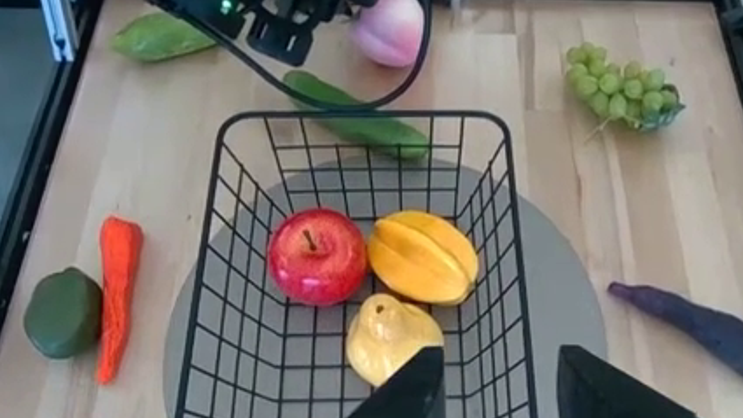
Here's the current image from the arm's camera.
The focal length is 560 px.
Measured against the basket @ [271, 385], the ribbed yellow fruit @ [422, 254] falls to the right in the image.
The basket @ [271, 385] is the target; the vertical direction the ribbed yellow fruit @ [422, 254] needs to travel in the image is down.
